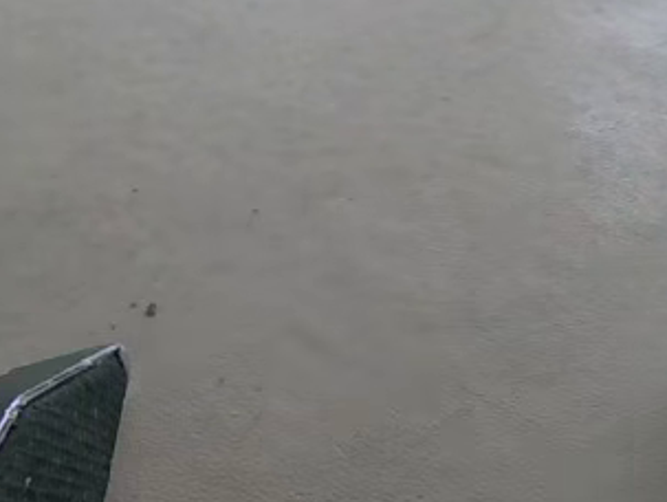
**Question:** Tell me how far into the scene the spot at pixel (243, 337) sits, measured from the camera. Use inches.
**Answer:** I'd say 4.5 inches.

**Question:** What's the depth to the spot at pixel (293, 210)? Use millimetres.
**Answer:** Somewhere near 131 millimetres.

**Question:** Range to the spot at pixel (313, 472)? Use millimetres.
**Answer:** Looks like 101 millimetres.

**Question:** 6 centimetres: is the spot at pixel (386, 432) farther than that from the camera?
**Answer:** Yes

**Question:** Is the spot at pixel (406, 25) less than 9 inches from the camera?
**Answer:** Yes

